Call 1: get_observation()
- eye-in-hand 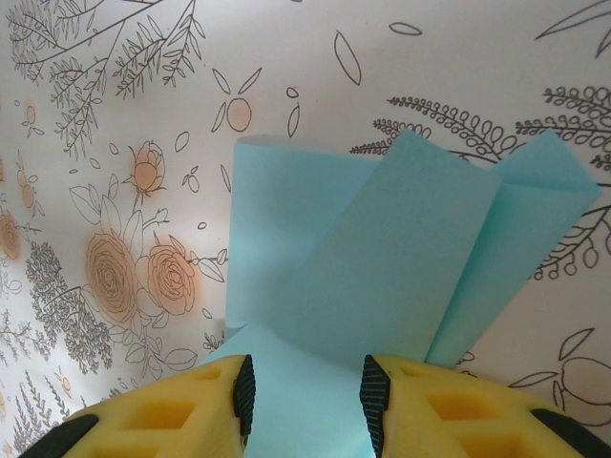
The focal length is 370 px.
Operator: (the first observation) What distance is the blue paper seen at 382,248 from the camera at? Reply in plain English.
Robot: Around 8.3 cm.
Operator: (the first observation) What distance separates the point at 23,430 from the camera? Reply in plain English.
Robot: The point at 23,430 sits about 25.5 cm away.
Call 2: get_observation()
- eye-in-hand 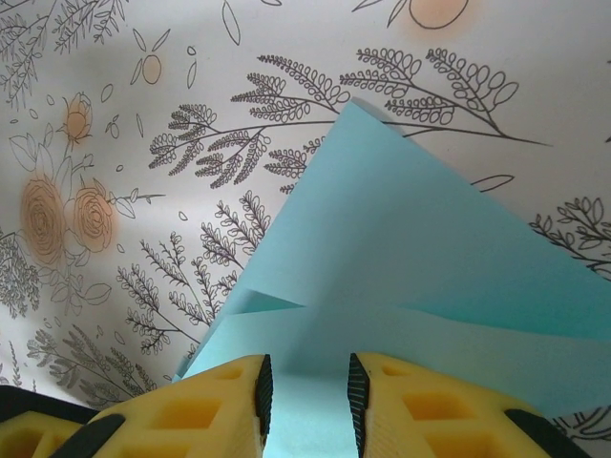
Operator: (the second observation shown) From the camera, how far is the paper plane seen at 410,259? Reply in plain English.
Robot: About 8.3 cm from the camera.
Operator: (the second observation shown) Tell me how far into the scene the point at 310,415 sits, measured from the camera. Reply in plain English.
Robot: I'd say 10.2 cm.
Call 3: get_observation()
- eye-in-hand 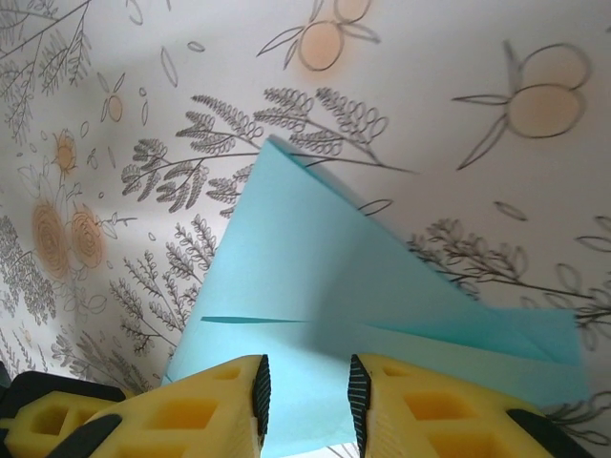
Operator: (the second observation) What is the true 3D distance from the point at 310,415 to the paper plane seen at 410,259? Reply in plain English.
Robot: 5.4 cm
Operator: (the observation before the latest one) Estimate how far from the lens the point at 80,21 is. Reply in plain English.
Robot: Maybe 13.7 cm.
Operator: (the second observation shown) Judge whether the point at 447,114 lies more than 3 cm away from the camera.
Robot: yes
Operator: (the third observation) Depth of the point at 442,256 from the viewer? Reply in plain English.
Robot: It's about 7.7 cm away.
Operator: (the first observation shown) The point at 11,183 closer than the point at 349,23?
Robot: no
